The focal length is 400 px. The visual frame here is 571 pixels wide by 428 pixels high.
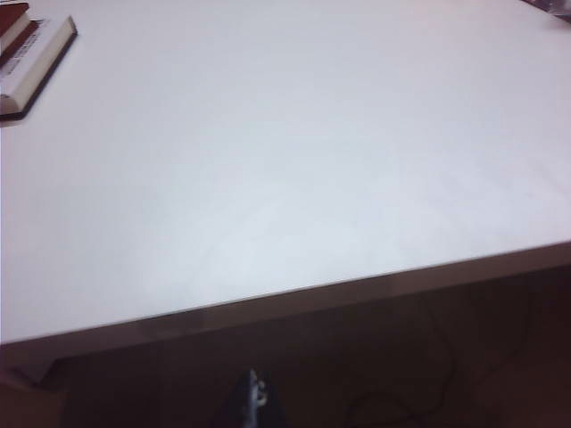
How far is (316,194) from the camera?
10.36 inches

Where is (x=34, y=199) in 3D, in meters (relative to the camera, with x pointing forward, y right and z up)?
(0.277, -0.174, 0.009)

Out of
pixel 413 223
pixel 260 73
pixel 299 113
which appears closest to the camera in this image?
pixel 413 223

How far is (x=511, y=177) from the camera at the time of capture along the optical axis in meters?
0.26

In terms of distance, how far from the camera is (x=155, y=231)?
0.25 metres

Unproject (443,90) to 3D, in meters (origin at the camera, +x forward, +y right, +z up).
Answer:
(0.336, 0.126, 0.101)

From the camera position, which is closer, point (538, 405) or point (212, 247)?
point (212, 247)

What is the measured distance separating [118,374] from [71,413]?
118 mm

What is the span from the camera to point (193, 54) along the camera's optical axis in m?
0.41

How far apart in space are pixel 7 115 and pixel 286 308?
31.1 centimetres

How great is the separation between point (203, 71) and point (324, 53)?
0.12 m

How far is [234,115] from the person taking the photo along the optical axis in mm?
332

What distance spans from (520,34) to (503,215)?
25.4 centimetres

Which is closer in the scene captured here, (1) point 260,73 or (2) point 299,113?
(2) point 299,113

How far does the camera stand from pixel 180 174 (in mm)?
286

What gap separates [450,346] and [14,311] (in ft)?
2.98

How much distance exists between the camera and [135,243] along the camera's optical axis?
0.24 metres

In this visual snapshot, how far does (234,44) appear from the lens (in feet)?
1.38

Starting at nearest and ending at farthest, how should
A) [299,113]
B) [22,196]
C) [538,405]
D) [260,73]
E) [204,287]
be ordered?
[204,287] < [22,196] < [299,113] < [260,73] < [538,405]

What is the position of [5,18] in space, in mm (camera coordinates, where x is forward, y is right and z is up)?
(391, -277, 189)

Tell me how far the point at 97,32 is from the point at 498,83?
16.69 inches

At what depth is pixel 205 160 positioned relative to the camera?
0.968ft

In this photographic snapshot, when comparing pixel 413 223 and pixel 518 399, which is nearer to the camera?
pixel 413 223
